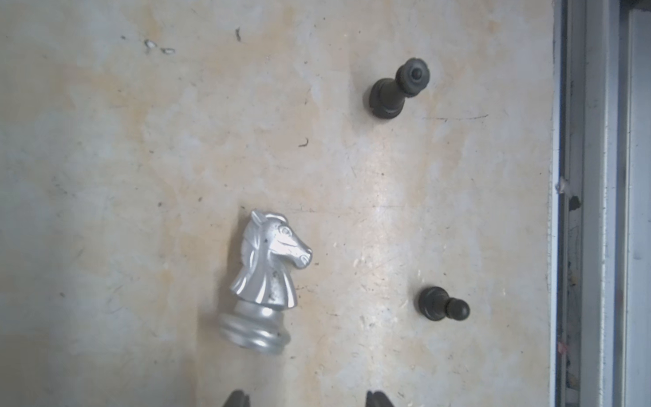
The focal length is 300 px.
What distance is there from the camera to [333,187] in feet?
0.456

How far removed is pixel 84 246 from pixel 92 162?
0.032 meters

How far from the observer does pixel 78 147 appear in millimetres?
110

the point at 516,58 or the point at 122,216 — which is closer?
the point at 122,216

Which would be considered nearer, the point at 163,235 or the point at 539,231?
the point at 163,235

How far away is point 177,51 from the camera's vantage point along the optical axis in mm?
124

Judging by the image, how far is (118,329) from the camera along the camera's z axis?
0.109 meters

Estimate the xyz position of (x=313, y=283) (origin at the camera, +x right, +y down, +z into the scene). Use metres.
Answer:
(-0.006, 0.034, 0.133)

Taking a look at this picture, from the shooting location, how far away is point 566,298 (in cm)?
18.7

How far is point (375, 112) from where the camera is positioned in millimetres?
146

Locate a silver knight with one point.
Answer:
(265, 282)

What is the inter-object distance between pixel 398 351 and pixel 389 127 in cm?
10.1

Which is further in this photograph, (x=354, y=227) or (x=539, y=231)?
(x=539, y=231)

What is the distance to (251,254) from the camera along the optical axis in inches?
4.45

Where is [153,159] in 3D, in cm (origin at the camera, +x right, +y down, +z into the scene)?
(-7.1, -1.7, 11.8)

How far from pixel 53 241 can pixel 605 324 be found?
0.904ft

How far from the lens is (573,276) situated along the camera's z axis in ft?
0.615
